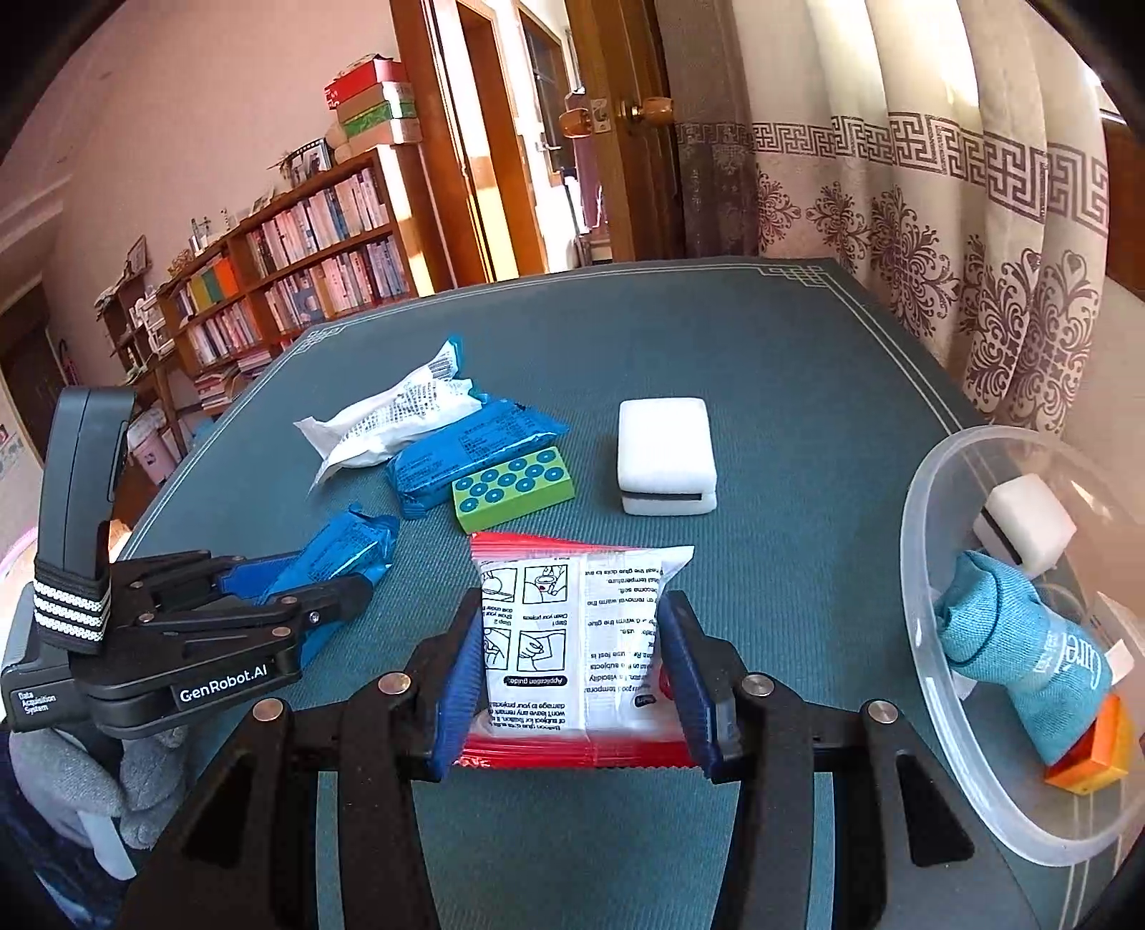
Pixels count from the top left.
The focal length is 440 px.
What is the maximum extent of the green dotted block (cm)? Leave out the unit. 6.0
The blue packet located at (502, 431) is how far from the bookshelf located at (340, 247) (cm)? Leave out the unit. 139.7
